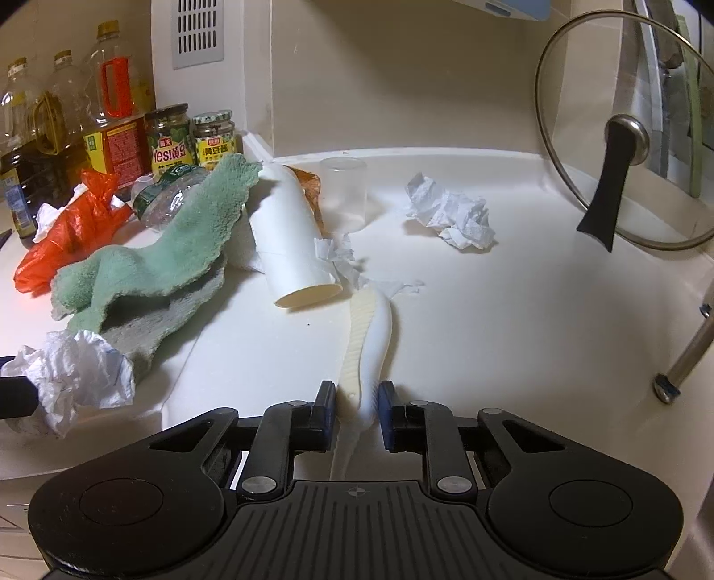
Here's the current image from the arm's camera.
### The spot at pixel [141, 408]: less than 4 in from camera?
no

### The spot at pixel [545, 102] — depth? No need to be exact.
15 in

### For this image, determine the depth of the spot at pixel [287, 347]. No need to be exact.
8 in

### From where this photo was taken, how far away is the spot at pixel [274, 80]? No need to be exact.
10 in

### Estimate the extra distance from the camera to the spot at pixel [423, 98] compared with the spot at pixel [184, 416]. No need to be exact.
7 in

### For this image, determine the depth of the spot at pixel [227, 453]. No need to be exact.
3 in

